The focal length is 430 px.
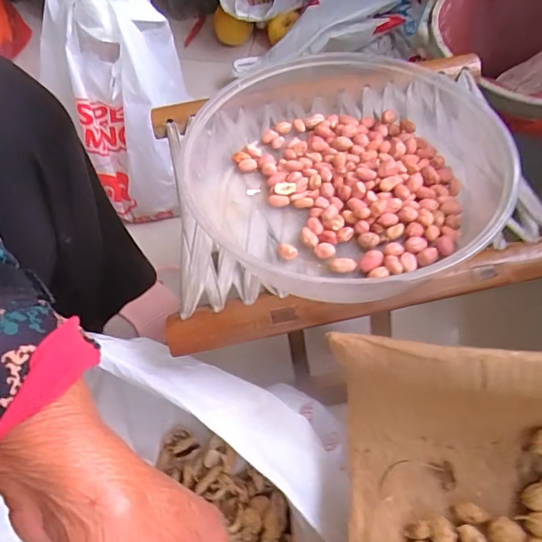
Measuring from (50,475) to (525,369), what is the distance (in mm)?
239

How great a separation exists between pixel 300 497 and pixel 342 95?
0.356 m

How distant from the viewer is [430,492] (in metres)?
0.288

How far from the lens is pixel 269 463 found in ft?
1.043

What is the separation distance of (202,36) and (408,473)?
0.992 meters

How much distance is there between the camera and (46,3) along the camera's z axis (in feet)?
1.731

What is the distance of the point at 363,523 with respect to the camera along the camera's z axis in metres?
0.288

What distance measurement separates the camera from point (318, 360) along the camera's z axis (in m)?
0.677

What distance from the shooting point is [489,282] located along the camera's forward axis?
1.044ft

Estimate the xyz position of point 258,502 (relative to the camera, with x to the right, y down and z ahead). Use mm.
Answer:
(-12, 220, 408)

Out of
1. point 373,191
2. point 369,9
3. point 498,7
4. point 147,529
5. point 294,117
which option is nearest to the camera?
point 147,529

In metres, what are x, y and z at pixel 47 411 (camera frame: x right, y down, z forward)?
(-0.092, 0.058, 0.178)

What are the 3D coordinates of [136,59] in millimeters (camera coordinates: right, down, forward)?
(-192, -302, 615)

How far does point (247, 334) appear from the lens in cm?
31.3

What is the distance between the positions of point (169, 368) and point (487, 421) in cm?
22.9

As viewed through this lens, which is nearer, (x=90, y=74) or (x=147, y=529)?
(x=147, y=529)

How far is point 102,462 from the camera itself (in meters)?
0.178

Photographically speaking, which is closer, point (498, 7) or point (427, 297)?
point (427, 297)

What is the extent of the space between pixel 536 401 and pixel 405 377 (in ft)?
0.248

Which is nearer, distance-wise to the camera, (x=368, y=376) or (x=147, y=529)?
(x=147, y=529)

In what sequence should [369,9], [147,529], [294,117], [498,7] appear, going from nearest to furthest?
[147,529] → [294,117] → [498,7] → [369,9]

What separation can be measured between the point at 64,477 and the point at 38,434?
0.020 m

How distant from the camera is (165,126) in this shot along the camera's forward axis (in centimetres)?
41.0
